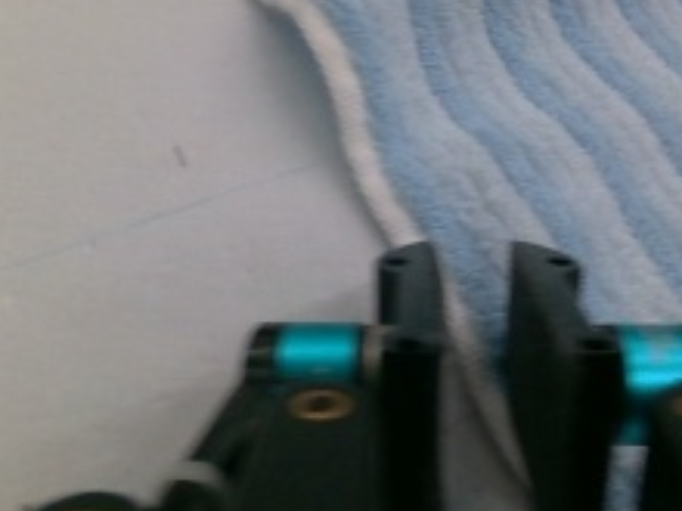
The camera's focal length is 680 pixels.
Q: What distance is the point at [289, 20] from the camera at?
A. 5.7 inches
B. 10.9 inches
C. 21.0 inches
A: A
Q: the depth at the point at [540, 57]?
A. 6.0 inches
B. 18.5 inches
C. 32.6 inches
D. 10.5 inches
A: A
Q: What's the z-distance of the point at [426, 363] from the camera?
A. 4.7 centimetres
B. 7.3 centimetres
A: B
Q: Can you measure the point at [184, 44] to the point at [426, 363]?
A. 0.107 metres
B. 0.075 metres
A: A
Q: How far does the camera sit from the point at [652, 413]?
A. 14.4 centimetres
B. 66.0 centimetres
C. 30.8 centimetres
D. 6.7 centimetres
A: D
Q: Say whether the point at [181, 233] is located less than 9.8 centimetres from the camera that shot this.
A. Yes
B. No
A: B
